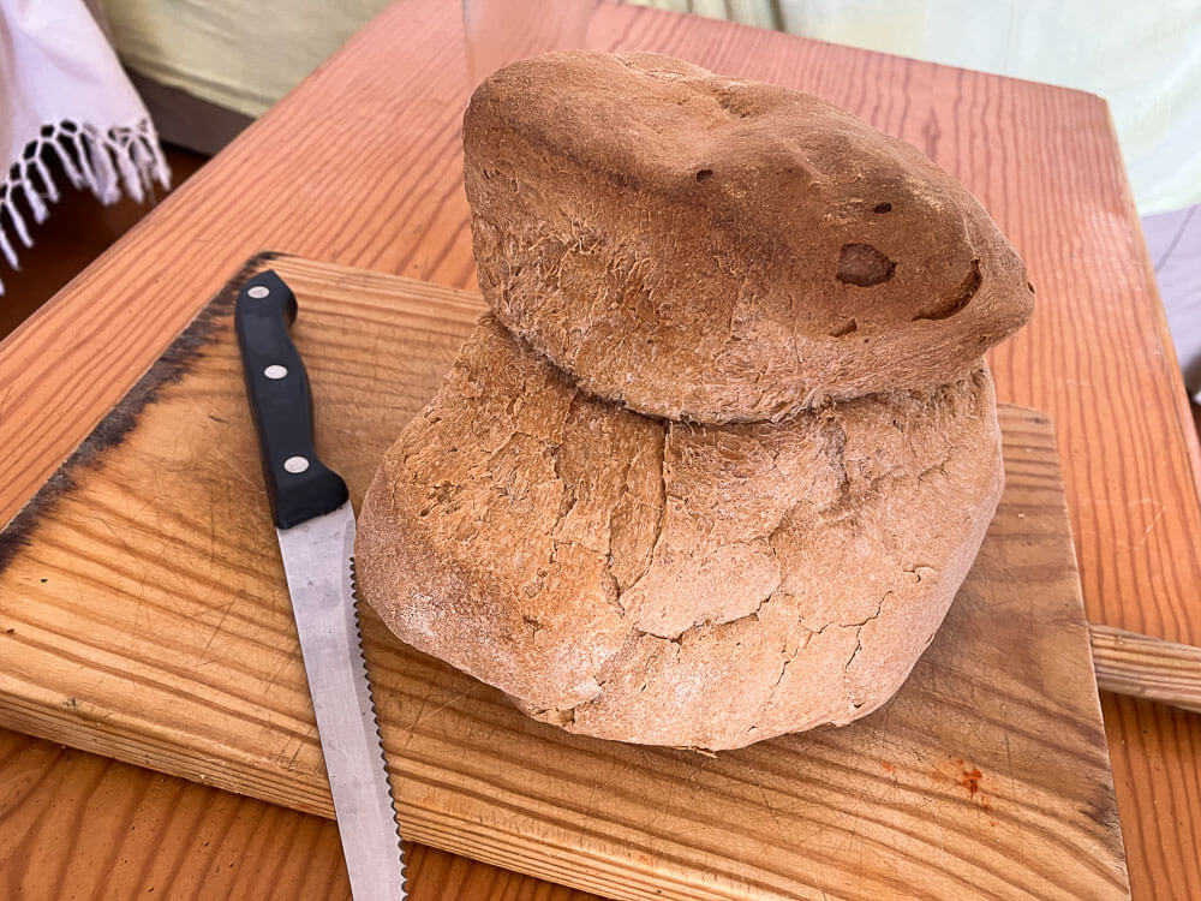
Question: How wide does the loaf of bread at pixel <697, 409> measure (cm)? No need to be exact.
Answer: It measures about 23 cm.

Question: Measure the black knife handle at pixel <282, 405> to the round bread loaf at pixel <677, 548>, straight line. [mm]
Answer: Roughly 216 mm in a straight line.

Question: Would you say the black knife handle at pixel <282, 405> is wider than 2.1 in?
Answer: no

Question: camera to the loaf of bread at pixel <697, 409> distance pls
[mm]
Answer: I'd say 529 mm.

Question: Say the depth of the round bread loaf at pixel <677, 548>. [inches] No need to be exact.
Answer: Looks like 21 in.

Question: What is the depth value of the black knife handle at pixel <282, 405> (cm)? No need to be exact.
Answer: Close to 67 cm.

